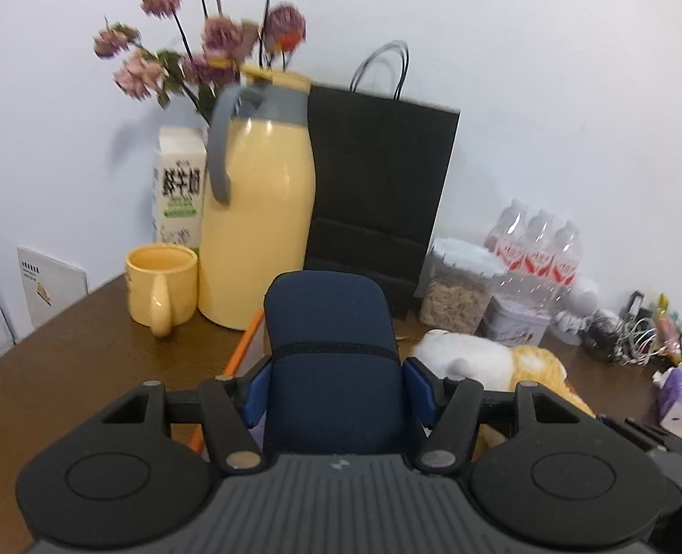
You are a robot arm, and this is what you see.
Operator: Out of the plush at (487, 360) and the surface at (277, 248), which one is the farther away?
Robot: surface at (277, 248)
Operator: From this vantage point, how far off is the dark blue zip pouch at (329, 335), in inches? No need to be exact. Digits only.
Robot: 6
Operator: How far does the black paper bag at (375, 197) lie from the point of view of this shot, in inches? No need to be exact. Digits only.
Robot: 19
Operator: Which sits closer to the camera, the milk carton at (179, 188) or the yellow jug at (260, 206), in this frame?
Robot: yellow jug
